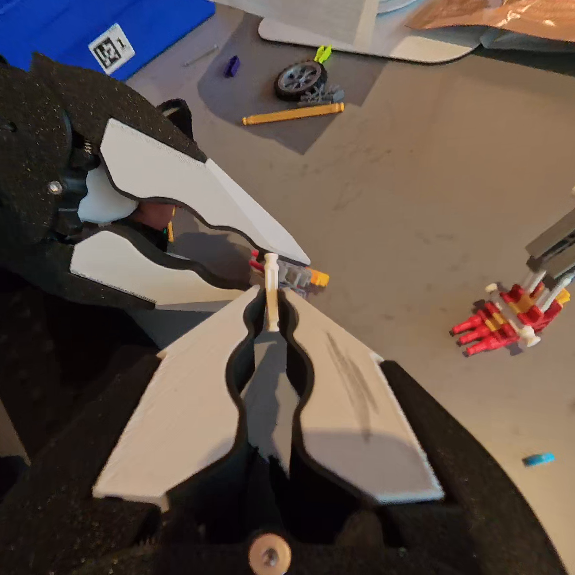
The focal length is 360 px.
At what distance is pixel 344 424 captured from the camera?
7.5 cm

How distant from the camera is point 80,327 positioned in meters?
0.229

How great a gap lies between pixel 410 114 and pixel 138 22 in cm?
32.6

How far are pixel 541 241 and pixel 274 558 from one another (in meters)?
0.143

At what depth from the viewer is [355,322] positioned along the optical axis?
205mm

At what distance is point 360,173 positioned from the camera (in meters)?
0.264

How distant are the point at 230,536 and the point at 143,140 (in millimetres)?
173

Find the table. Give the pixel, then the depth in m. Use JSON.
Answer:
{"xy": [491, 134], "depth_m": 0.252}

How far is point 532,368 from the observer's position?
0.555ft

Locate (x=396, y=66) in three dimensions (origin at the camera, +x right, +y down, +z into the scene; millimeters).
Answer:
(86, -173, 315)

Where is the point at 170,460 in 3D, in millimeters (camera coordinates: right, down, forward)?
(-23, 34, 65)

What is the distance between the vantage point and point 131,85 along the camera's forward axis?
0.432 meters

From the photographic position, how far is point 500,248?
20.6cm

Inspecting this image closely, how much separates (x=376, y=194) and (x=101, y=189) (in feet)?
0.550

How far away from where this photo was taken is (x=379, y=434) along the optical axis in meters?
0.073
